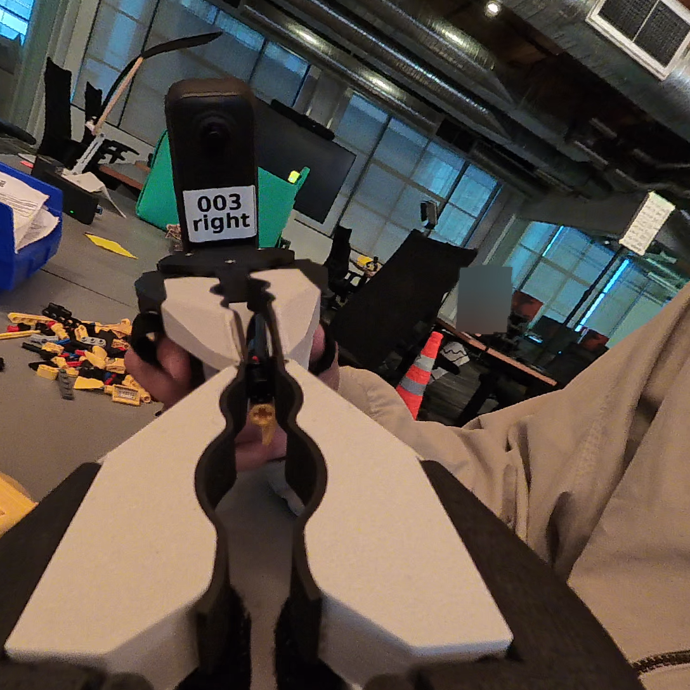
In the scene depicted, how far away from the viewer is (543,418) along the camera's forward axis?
43.0cm

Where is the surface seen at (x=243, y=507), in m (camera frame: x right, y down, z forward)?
(-0.079, 0.125, 0.368)

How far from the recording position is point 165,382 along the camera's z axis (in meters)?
0.25

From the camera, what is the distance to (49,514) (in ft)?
0.24

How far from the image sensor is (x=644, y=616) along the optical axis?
296 mm

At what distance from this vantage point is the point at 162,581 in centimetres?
6.5

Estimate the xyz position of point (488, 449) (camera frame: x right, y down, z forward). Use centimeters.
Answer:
(11.2, 8.9, 42.8)

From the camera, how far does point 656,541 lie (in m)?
0.32

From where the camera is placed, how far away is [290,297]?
0.648ft

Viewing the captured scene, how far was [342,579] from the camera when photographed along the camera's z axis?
2.76 inches

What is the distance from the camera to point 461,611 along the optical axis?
68 millimetres
